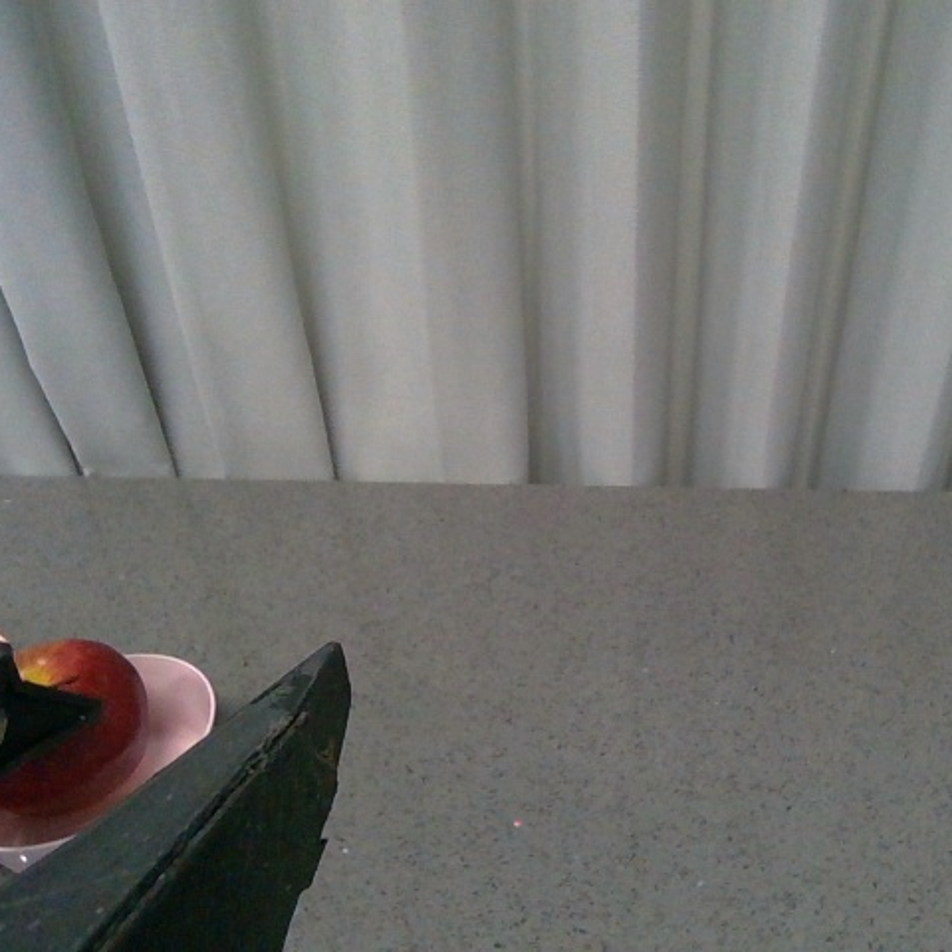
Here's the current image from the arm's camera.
What is the lateral distance, with direction, from the gripper tips to the apple?
[a] left 247 millimeters [b] right 247 millimeters
a
How far are the tips of the gripper jaws from the pale pink bowl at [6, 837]?
[a] 404 millimeters [b] 626 millimeters
a
Advance the TCP 100 millimeters along its approach direction: would it remain short of the apple?
[a] Yes [b] No
a
